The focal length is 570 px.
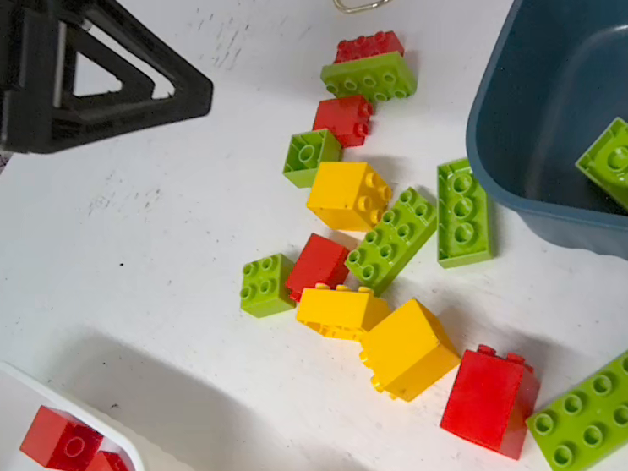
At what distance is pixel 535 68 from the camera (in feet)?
1.03

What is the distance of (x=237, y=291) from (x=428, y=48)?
21.7 centimetres

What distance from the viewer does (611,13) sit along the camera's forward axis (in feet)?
1.05

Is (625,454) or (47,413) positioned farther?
(47,413)

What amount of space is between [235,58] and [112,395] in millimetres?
298

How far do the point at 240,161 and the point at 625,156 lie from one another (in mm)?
307

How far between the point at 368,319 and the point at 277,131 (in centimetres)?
21.0

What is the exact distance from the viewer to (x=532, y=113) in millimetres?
318

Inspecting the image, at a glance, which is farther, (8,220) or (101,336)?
(8,220)

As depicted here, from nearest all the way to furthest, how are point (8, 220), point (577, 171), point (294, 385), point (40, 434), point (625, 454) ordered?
point (625, 454) < point (577, 171) < point (294, 385) < point (40, 434) < point (8, 220)

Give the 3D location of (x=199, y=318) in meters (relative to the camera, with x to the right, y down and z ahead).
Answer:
(-0.081, 0.059, 0.441)

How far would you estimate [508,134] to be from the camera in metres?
0.30

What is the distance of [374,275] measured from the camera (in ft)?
1.14

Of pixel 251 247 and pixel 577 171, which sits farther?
pixel 251 247

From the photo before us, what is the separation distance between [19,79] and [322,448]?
225mm

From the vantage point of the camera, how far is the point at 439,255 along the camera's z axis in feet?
1.05

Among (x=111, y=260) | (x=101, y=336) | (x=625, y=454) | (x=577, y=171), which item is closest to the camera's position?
(x=625, y=454)

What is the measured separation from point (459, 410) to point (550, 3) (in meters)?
0.21

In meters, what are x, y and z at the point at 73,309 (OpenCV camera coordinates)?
(-0.204, 0.063, 0.539)

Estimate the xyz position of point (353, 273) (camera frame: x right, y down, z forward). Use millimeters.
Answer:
(28, 23, 358)

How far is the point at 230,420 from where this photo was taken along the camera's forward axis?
381 mm

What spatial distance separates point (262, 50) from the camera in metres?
0.54

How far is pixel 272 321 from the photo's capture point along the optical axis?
39.6 centimetres
